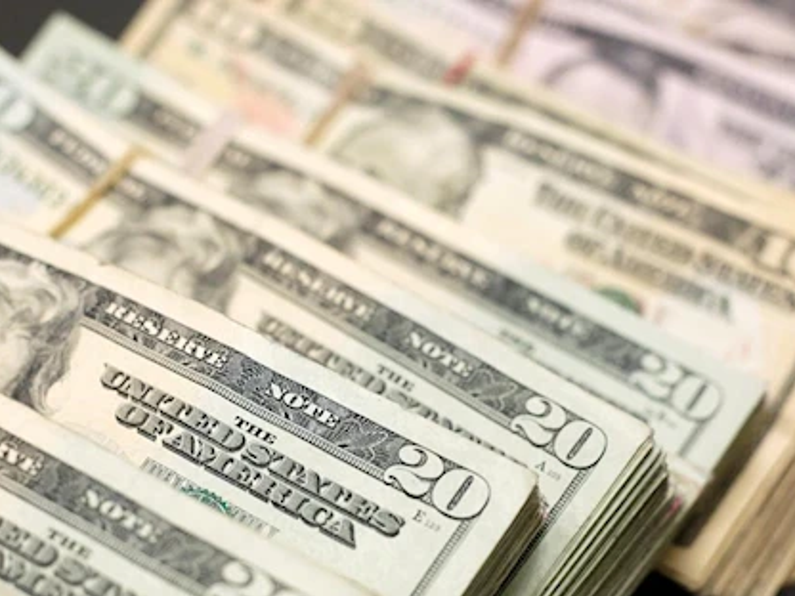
**How far off is the paper currency @ (x=427, y=256) from whoever took this picture?**
0.356 meters

**Compute the depth of pixel (x=792, y=331) in camera coordinates.**
0.361 meters

**Camera distance of pixel (x=572, y=58)?**
0.422 meters

**Pixel (x=666, y=230) — depth?**
0.372 meters

